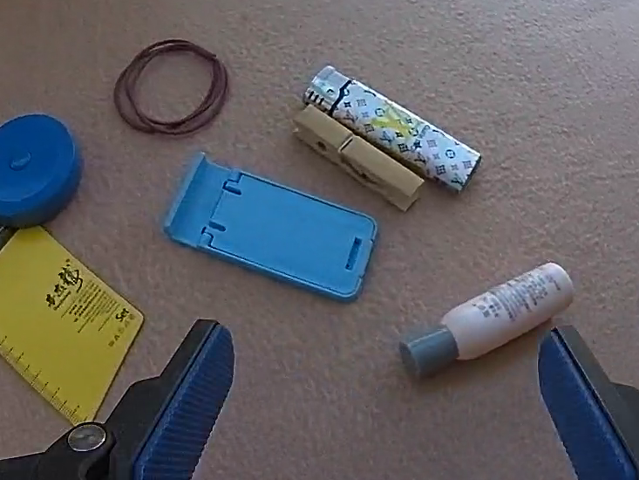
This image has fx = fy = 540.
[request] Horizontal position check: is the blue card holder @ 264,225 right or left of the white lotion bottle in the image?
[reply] left
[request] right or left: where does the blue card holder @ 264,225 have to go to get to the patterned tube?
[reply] right
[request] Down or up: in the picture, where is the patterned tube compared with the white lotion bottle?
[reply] up
